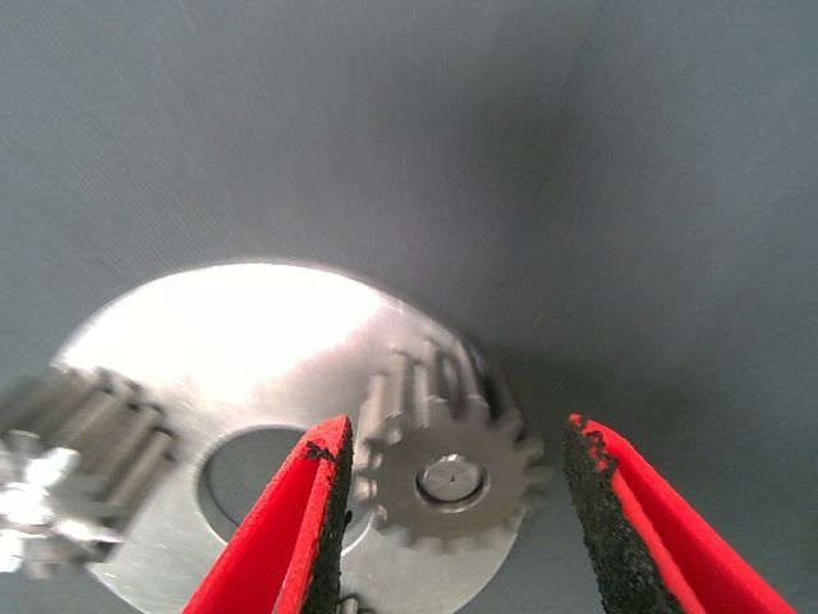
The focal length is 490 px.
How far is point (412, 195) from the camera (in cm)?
12.0
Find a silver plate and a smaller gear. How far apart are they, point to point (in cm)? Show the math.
Silver plate: pixel (244, 331), depth ≈ 12.5 cm
Smaller gear: pixel (449, 476), depth ≈ 10.8 cm
Gap in the image plane ≈ 5.9 cm
Depth gap = 12.5 − 10.8 = 1.7 cm
Total distance = √(gap in the image plane² + depth gap²) = √(5.9² + 1.7²) = 6.1 cm
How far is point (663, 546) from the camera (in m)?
0.07
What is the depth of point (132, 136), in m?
0.11
